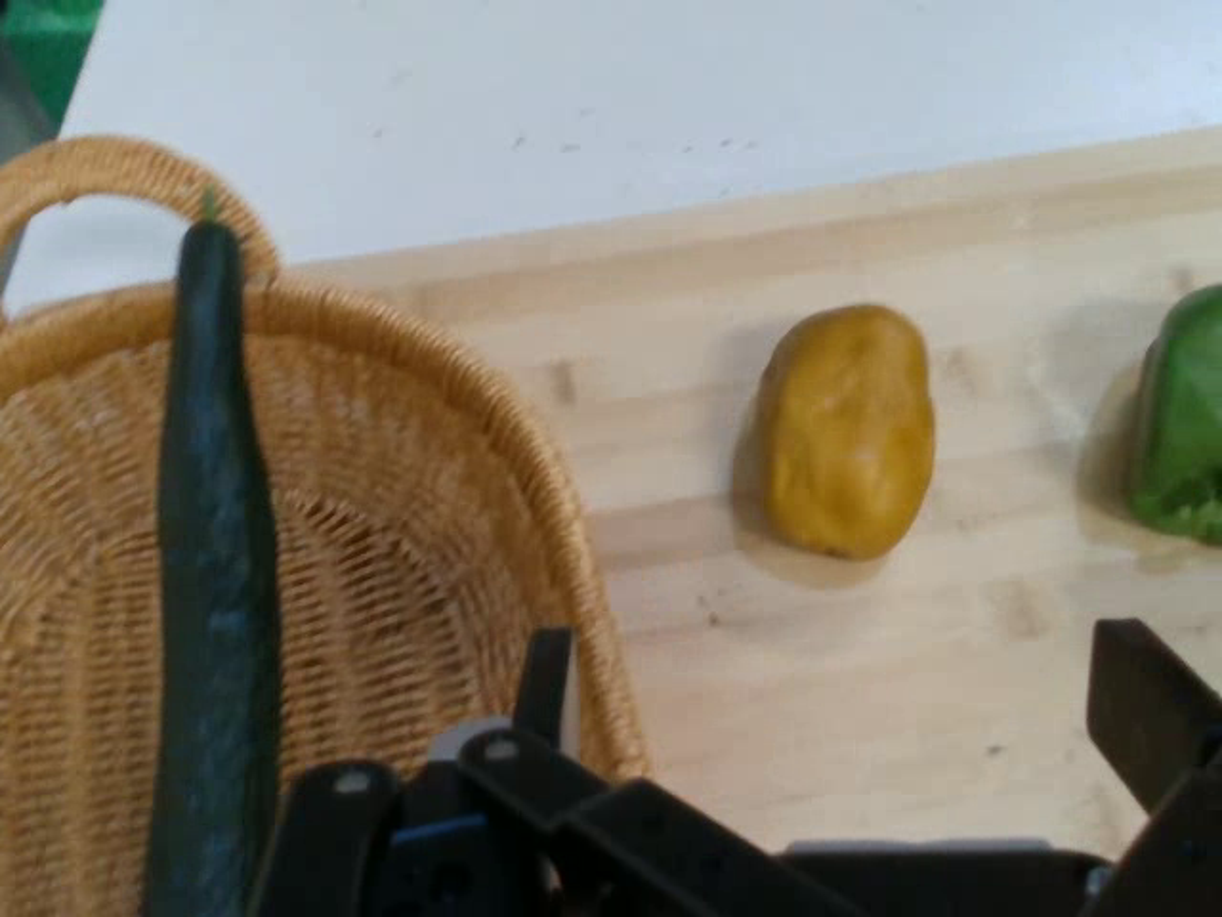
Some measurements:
Compared to 3.9 cm, is the yellow-brown potato wider?
yes
What is the distance between the cucumber at (214, 575) and the basket at (421, 554), measured point to point? Measure in cm.
8.7 cm
How much does the yellow-brown potato measure along its longest side? Measure in cm.
9.0 cm
Please determine how far apart the yellow-brown potato at (848, 432) and the green bell pepper at (1184, 428) are. Measure in cm.
10.8 cm
